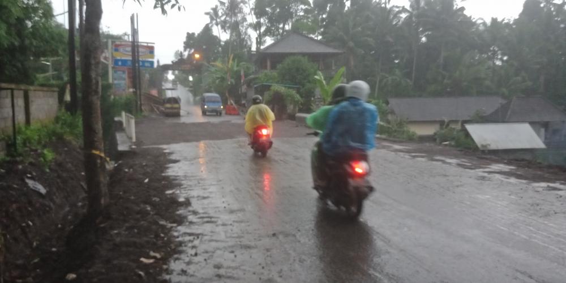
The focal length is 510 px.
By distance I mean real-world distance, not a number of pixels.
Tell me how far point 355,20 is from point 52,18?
39.8m

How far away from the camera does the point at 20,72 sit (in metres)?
12.1

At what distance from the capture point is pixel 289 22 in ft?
211

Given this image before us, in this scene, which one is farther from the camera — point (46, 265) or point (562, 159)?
point (562, 159)

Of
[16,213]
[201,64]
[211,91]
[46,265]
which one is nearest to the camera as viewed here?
[46,265]

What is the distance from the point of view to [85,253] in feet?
17.6

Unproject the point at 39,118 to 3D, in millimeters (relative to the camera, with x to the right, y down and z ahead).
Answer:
(-6277, -606, 13211)

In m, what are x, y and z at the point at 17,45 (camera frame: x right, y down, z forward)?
(-5.83, -2.10, 11.23)

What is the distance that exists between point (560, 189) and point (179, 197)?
238 inches

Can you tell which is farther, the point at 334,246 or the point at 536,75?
the point at 536,75

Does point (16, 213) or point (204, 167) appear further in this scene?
point (204, 167)

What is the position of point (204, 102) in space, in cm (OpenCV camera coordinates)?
(-674, -331, 4369)

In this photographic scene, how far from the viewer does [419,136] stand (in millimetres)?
30297

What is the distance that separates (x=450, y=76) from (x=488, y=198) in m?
44.9

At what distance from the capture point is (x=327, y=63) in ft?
159

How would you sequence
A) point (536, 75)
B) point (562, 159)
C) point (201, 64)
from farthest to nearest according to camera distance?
point (201, 64), point (536, 75), point (562, 159)

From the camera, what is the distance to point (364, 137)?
6.44 metres

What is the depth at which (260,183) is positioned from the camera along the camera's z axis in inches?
363

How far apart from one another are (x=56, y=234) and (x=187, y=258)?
262 cm

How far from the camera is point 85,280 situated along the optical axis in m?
4.48

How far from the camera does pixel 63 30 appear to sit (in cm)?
1369

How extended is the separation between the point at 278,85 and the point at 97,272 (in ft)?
99.0

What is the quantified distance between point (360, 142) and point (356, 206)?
804 millimetres
